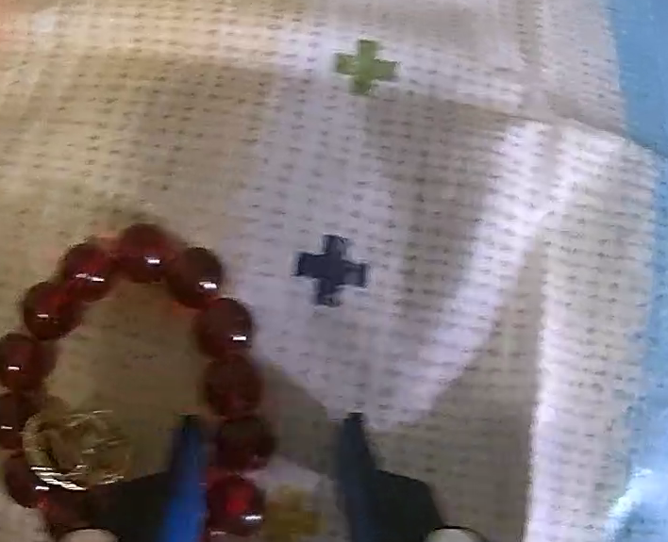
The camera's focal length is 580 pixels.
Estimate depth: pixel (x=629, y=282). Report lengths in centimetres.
Roughly 13.7 cm from the viewpoint.
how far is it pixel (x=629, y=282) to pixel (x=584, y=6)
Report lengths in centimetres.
I get 10.6 cm.
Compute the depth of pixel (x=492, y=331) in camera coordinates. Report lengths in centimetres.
It's roughly 12.9 cm from the lens.
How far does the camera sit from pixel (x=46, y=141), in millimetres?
I'd estimate 135 mm.
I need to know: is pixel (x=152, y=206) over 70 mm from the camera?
yes
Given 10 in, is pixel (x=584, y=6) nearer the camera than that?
yes
